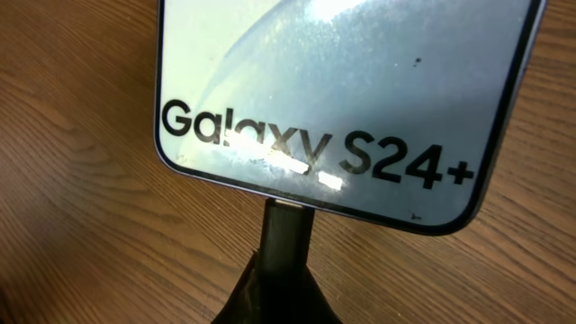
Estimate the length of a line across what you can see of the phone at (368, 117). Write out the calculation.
Actual span ~ 7.5 cm
Edge pixels: (154, 117), (509, 117)
Span in the image = 509 - 154 = 355 px
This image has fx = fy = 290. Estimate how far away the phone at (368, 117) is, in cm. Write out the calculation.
Depth = focal length * actual span / span in the image = 290 * 7.5 / 355 = 6.1 cm
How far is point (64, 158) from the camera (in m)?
0.324
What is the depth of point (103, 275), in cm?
27.8
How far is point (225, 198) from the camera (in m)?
0.257
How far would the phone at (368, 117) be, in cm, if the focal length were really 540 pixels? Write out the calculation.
Depth = focal length * actual span / span in the image = 540 * 7.5 / 355 = 11.4 cm
